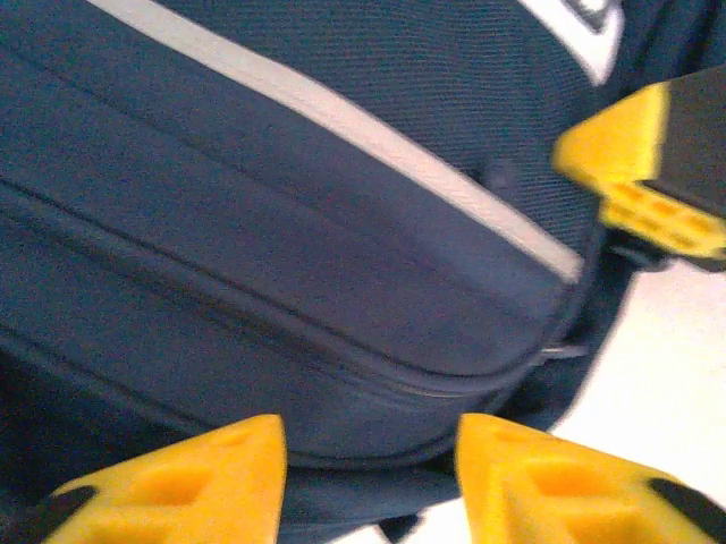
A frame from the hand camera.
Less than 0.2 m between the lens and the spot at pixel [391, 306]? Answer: Yes
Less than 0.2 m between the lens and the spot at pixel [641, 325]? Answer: No
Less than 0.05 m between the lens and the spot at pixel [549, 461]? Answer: No
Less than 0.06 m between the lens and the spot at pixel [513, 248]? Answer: No
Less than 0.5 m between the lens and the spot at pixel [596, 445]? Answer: Yes
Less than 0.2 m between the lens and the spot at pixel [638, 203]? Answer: Yes
